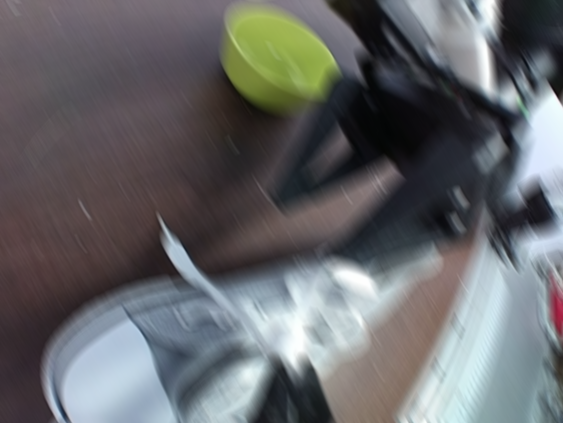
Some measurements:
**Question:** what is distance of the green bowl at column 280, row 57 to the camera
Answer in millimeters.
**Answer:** roughly 273 mm

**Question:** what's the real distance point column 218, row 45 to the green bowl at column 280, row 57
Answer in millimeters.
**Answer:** roughly 64 mm

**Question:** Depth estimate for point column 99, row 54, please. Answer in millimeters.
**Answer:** roughly 184 mm

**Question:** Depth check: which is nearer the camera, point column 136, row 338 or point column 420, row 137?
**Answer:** point column 136, row 338

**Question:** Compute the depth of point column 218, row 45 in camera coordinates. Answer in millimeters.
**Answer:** roughly 257 mm

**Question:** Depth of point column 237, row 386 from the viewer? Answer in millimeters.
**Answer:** roughly 123 mm

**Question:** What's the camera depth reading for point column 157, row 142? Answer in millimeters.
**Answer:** roughly 192 mm

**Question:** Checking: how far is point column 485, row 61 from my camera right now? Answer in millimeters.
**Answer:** roughly 86 mm

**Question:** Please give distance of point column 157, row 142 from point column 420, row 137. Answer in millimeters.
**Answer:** roughly 170 mm

